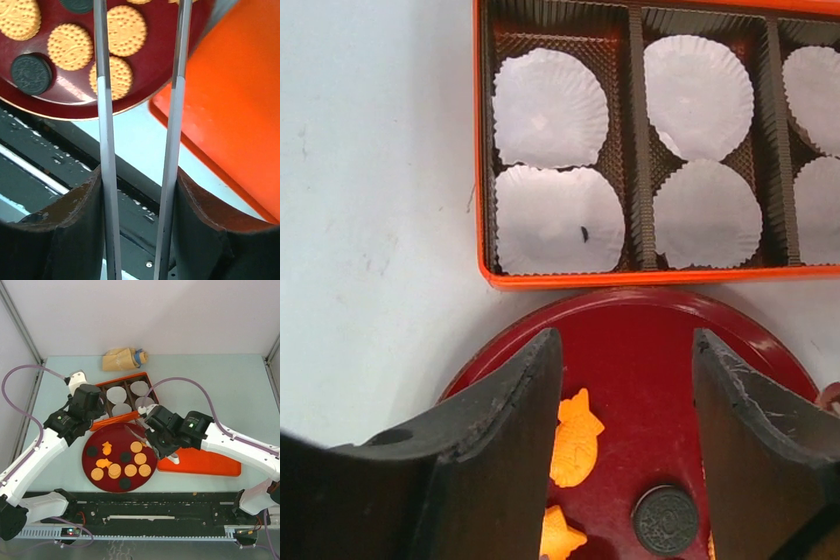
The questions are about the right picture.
**Question:** How far the fingers are from the fish cookie located at 575,438?
1: 142 millimetres 2: 212 millimetres
**Answer:** 2

**Question:** Must the end effector translate rightward to align with the dark cookie located at 664,518?
1: No 2: Yes
**Answer:** 2

**Question:** What's the approach distance from the fingertips to the dark cookie located at 664,518?
**Answer:** 10 millimetres

